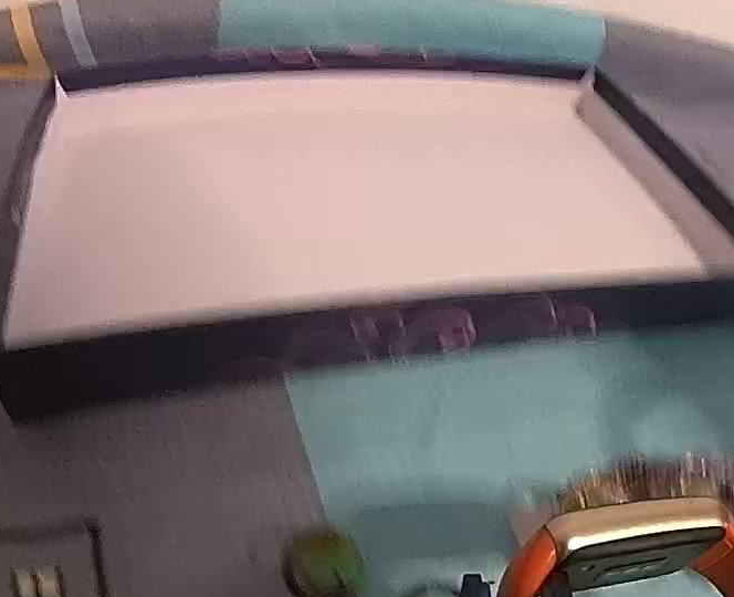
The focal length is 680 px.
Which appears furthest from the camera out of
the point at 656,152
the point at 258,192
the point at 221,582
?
the point at 656,152

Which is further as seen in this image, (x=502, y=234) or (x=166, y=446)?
(x=502, y=234)

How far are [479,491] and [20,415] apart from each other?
139mm

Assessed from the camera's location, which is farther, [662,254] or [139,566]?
[662,254]

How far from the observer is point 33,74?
35.0cm

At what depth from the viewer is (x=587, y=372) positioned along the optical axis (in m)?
0.227

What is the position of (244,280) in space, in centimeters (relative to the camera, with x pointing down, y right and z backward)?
(-0.7, -4.3, -23.9)

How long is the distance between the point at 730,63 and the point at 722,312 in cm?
32.2

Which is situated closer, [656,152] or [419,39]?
[656,152]

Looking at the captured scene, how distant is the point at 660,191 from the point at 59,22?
1.119ft

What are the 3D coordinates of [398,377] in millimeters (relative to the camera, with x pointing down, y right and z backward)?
(25, 10, -216)

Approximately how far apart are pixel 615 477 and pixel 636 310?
0.226ft

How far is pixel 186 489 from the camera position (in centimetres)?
17.7

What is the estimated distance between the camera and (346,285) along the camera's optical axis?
0.797 ft

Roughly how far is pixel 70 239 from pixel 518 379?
0.177m

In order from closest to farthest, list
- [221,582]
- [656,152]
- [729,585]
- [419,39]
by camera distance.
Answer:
[729,585] → [221,582] → [656,152] → [419,39]

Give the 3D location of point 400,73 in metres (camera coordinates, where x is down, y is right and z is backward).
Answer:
(-0.119, 0.014, -0.347)

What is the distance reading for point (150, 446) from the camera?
0.186m

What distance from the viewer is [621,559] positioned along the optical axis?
11.3 centimetres

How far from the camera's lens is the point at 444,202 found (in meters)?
0.290

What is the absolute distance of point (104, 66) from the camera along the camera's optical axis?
0.302 meters

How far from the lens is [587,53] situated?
43.4 cm

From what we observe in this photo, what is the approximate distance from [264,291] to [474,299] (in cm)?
7.5
